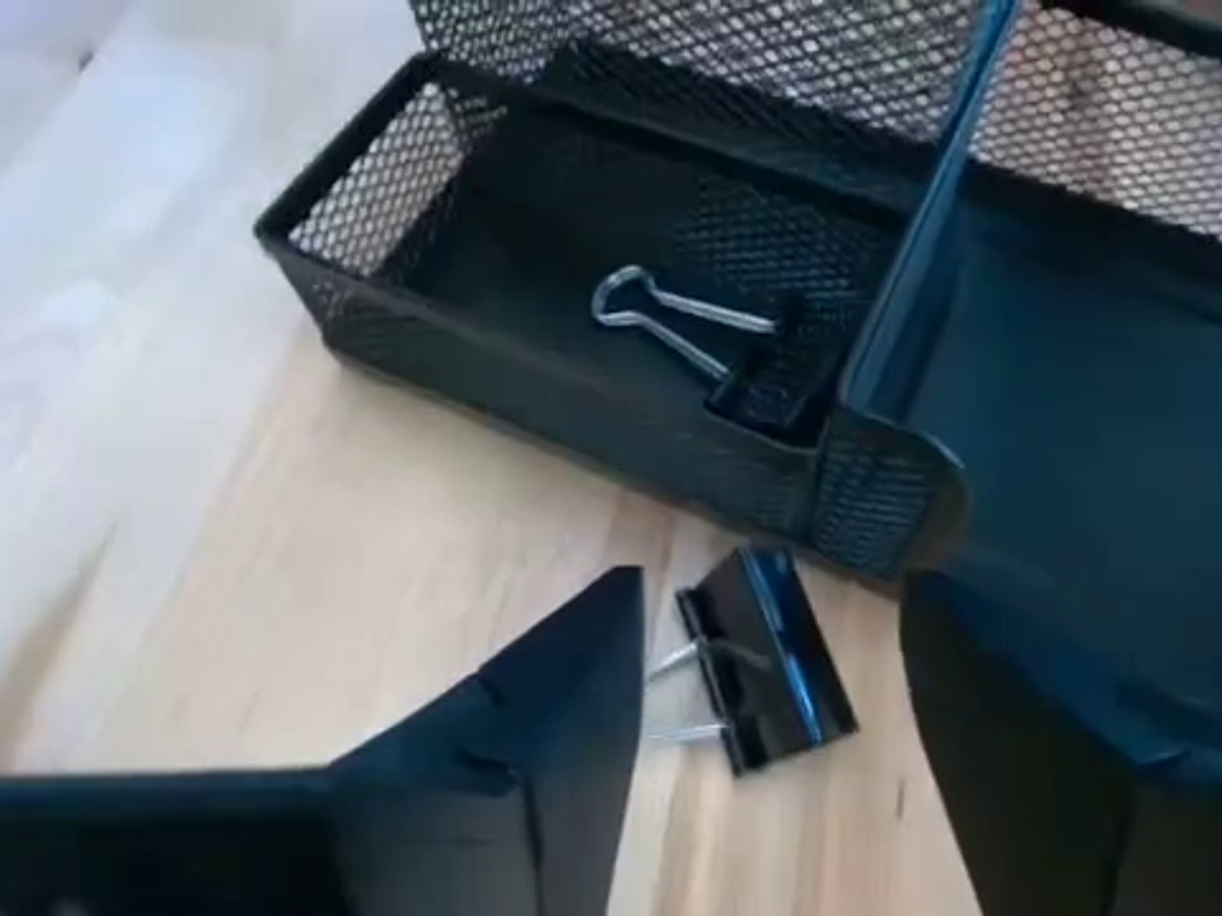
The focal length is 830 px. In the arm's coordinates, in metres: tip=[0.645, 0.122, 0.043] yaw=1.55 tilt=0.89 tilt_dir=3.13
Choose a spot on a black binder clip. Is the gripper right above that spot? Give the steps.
Black binder clip: pixel (754, 647)
Where the gripper would land: (770, 671)
Offset right in the image ≈ -0.002 m
Offset up in the image ≈ 0.004 m
Image right, in the arm's axes = (cos(yaw), sin(yaw)) = (cos(1.55), sin(1.55)) = (0.021, 1.000)
Image up, in the arm's axes = (-sin(yaw), cos(yaw)) = (-1.000, 0.021)
Move = offset right × image right + offset up × image up = -0.002 × (0.021, 1.000) + 0.004 × (-1.000, 0.021) = (-0.004, -0.002) m
New position = tip + move = (0.645, 0.122) + (-0.004, -0.002) = (0.641, 0.120) m
Length of the move = √((-0.004)² + (-0.002)²) = 0.004 m
Lined up (within 0.02 m)? 0.004 < 0.02, so yes
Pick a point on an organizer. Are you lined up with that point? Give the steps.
Organizer: pixel (1129, 301)
Where the gripper would land: (770, 671)
Offset right in the image ≈ 0.078 m
Offset up in the image ≈ 0.078 m
Image right, in the arm's axes = (cos(yaw), sin(yaw)) = (cos(1.55), sin(1.55)) = (0.021, 1.000)
Image up, in the arm's axes = (-sin(yaw), cos(yaw)) = (-1.000, 0.021)
Move = offset right × image right + offset up × image up = 0.078 × (0.021, 1.000) + 0.078 × (-1.000, 0.021) = (-0.076, 0.080) m
New position = tip + move = (0.645, 0.122) + (-0.076, 0.080) = (0.569, 0.202) m
Length of the move = √((-0.076)² + 0.080²) = 0.110 m
Lined up (within 0.02 m)? 0.110 ≥ 0.02, so no
